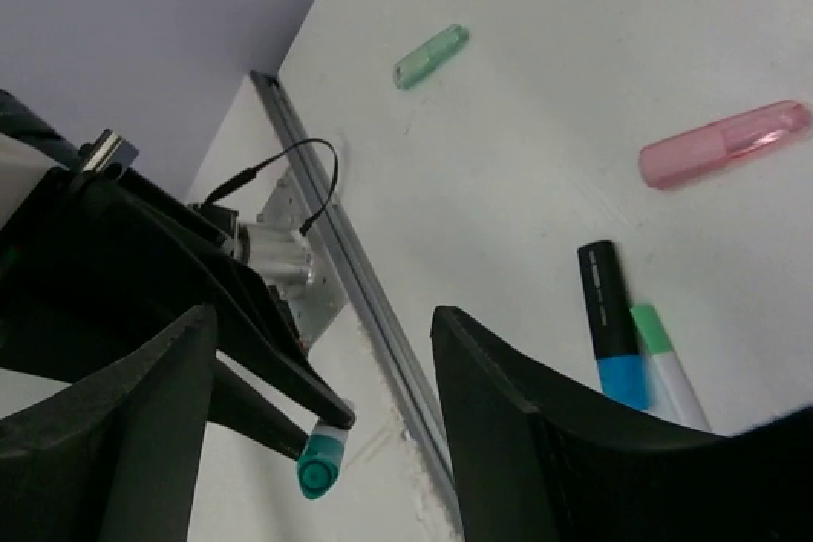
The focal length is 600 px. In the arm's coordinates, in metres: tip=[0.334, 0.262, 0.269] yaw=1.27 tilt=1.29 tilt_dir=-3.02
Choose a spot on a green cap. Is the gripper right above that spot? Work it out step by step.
Green cap: pixel (657, 343)
Going straight down, the gripper lands at: (768, 336)
Gap right in the image ≈ -0.054 m
Gap up in the image ≈ -0.001 m
Image right, in the arm's axes = (cos(yaw), sin(yaw)) = (cos(1.27), sin(1.27)) = (0.296, 0.955)
Image up, in the arm's axes = (-sin(yaw), cos(yaw)) = (-0.955, 0.296)
Move = gap right · image right + gap up · image up = -0.054 · (0.296, 0.955) + (-0.001) · (-0.955, 0.296) = (-0.015, -0.052) m
New position = tip + move = (0.334, 0.262) + (-0.015, -0.052) = (0.319, 0.210) m
Length of the move = √((-0.015)² + (-0.052)²) = 0.054 m
Lined up (within 0.02 m)? 0.054 ≥ 0.02, so no
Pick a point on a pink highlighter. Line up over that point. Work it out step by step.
Pink highlighter: pixel (675, 159)
Going straight down, the gripper lands at: (768, 336)
Gap right in the image ≈ -0.026 m
Gap up in the image ≈ 0.102 m
Image right, in the arm's axes = (cos(yaw), sin(yaw)) = (cos(1.27), sin(1.27)) = (0.296, 0.955)
Image up, in the arm's axes = (-sin(yaw), cos(yaw)) = (-0.955, 0.296)
Move = gap right · image right + gap up · image up = -0.026 · (0.296, 0.955) + 0.102 · (-0.955, 0.296) = (-0.105, 0.005) m
New position = tip + move = (0.334, 0.262) + (-0.105, 0.005) = (0.229, 0.267) m
Length of the move = √((-0.105)² + 0.005²) = 0.105 m
Lined up to begin with (within 0.02 m)? 0.105 ≥ 0.02, so no
